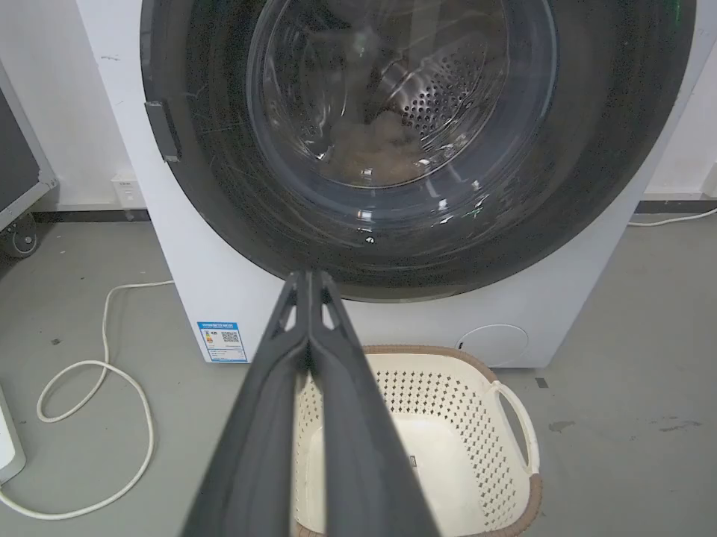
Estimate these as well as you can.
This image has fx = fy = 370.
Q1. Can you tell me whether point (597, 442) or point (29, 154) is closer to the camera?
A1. point (597, 442)

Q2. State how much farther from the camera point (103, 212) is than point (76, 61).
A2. approx. 0.278 m

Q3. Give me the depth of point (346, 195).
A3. approx. 0.480 m

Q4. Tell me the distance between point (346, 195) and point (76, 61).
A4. approx. 0.874 m

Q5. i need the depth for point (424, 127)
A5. approx. 0.434 m

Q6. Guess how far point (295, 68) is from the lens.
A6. approx. 0.382 m

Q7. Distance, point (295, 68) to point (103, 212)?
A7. approx. 1.034 m

